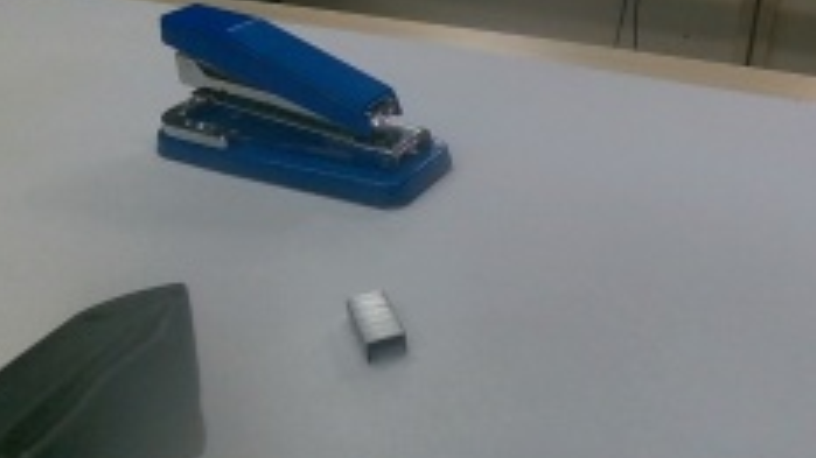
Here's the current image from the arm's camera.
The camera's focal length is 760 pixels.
(1) open gripper how much for the blue stapler, in m? A rough figure will do.
Solution: 0.06 meters
(2) Say the depth of the blue stapler. Measure in m. A rough figure will do.
Solution: 0.32 meters
